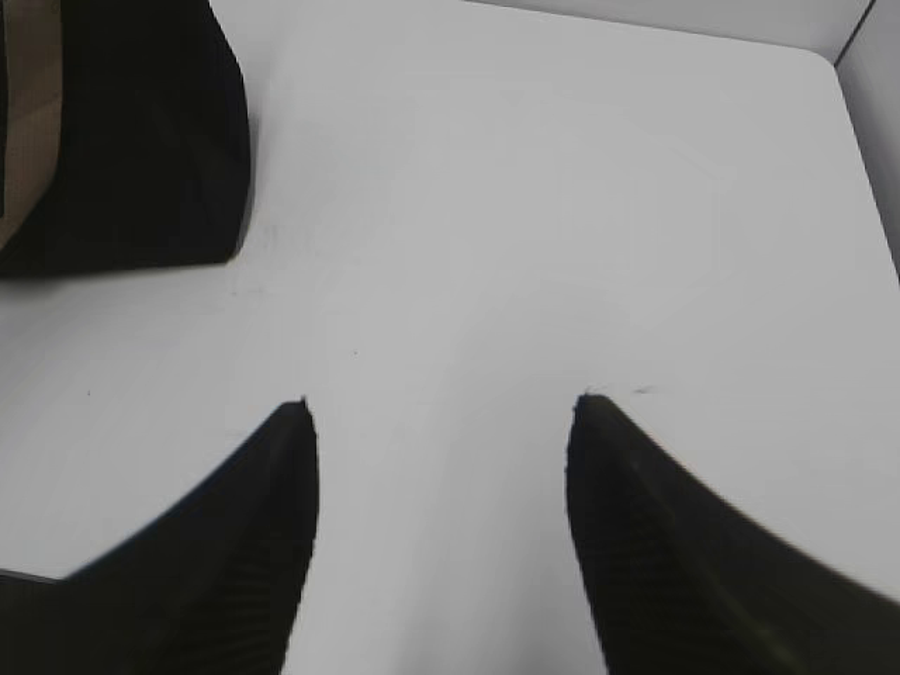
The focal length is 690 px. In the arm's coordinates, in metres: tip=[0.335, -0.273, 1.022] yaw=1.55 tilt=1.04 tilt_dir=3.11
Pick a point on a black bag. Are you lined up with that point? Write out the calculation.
Black bag: at (148, 190)
Going straight down, the gripper lands at: (424, 669)
Error right in the image ≈ -0.163 m
Error up in the image ≈ 0.245 m
Image right, in the arm's axes = (cos(yaw), sin(yaw)) = (cos(1.55), sin(1.55)) = (0.021, 1.000)
Image up, in the arm's axes = (-sin(yaw), cos(yaw)) = (-1.000, 0.021)
Move = error right × image right + error up × image up = -0.163 × (0.021, 1.000) + 0.245 × (-1.000, 0.021) = (-0.248, -0.158) m
Target = tip + move = (0.335, -0.273) + (-0.248, -0.158) = (0.087, -0.431) m
Length of the move = √((-0.248)² + (-0.158)²) = 0.294 m
Lined up (within 0.02 m)? 0.294 ≥ 0.02, so no
